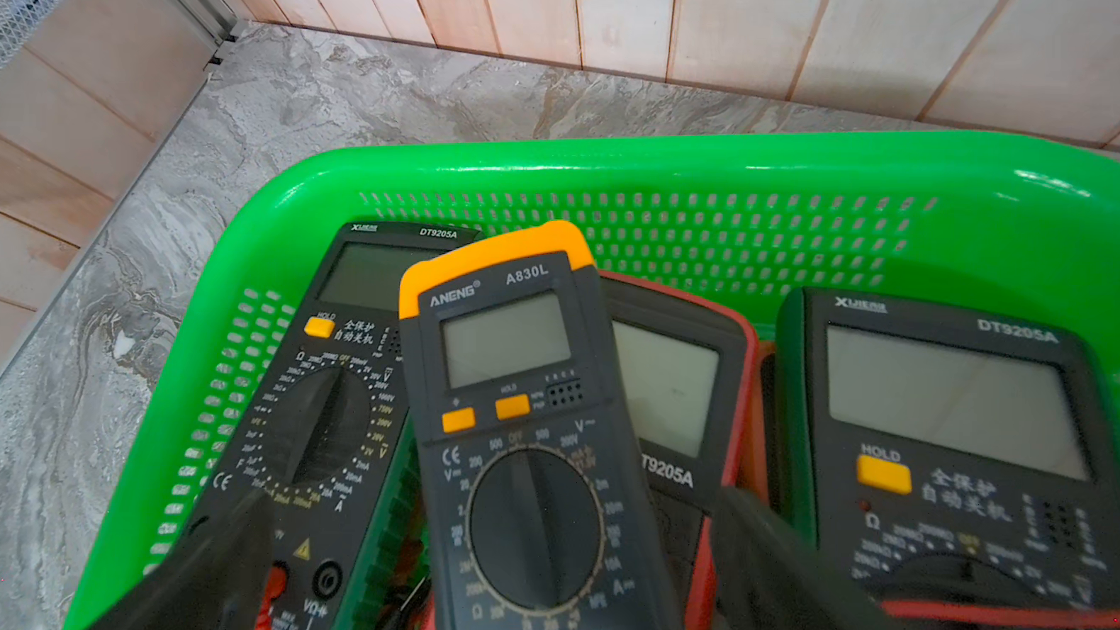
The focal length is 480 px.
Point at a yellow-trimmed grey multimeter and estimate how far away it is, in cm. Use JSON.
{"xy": [553, 591], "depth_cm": 11.9}
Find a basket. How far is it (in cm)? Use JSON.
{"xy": [1016, 225], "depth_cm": 16.3}
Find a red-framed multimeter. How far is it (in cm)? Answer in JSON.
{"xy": [686, 343], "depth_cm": 16.9}
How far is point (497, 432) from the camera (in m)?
0.14
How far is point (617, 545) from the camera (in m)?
0.12
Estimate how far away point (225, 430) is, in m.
0.22
